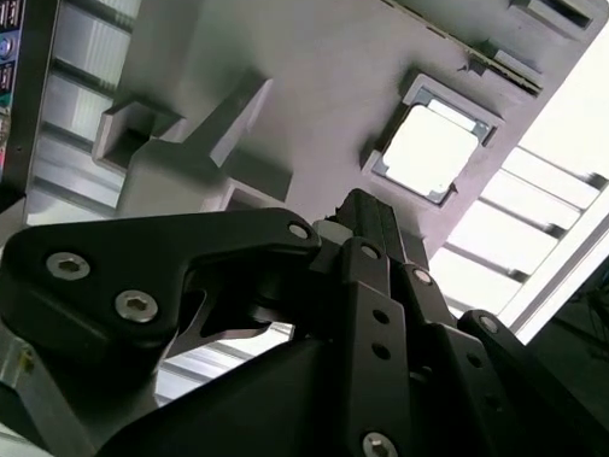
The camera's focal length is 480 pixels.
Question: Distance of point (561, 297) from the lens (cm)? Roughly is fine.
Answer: 33

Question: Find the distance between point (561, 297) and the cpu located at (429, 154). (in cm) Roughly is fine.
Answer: 16

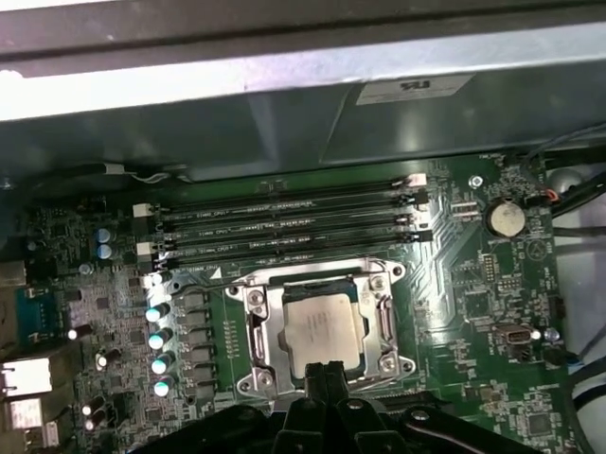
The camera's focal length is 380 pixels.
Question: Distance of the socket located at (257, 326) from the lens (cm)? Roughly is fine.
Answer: 21

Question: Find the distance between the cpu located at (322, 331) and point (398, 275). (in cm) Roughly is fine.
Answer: 5

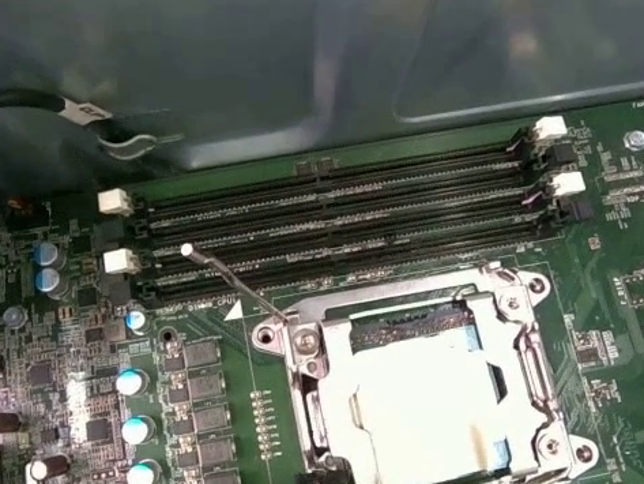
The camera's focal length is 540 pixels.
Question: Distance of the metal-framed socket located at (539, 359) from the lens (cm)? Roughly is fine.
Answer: 18

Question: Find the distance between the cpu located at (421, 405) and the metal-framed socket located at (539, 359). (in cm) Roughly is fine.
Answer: 4

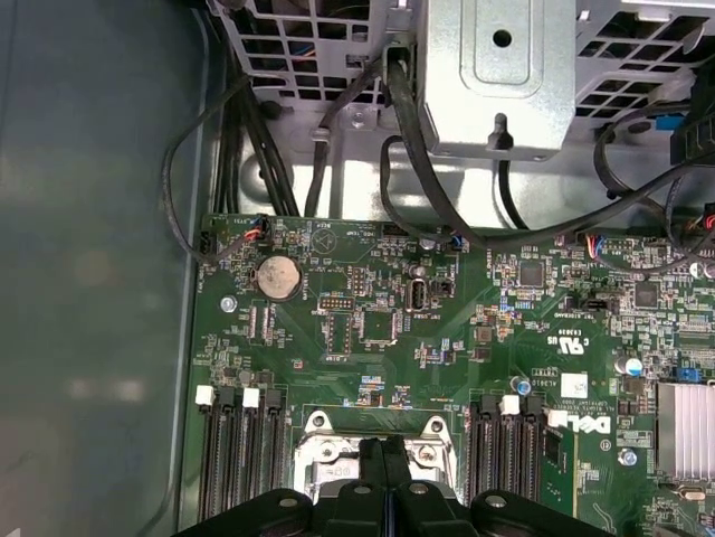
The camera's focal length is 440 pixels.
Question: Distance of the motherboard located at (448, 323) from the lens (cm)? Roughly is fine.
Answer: 22

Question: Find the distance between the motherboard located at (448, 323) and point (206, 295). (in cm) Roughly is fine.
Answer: 12

